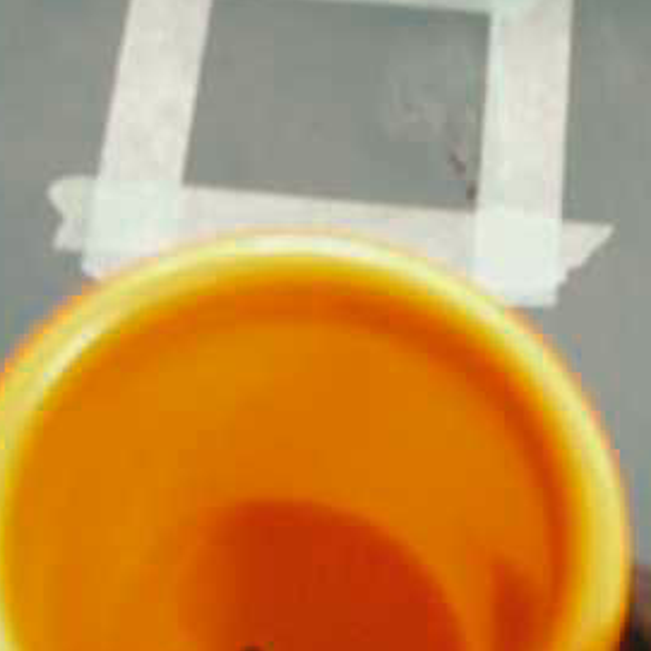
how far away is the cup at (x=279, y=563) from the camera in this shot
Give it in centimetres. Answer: 16
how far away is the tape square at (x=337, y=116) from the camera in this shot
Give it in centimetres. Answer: 21
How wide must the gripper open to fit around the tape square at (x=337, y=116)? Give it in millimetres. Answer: 38
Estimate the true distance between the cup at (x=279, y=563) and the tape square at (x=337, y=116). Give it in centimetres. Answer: 8
